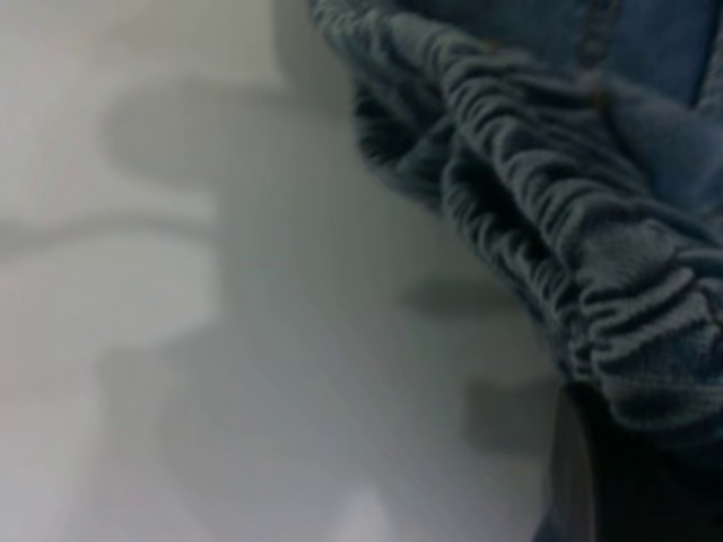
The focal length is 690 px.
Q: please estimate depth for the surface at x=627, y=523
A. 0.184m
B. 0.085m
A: B
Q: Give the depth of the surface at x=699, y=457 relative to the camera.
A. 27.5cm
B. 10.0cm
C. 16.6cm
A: B
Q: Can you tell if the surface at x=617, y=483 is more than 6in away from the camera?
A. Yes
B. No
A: B
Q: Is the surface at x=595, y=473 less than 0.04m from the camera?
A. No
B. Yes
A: A
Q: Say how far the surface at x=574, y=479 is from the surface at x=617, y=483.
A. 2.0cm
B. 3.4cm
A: A
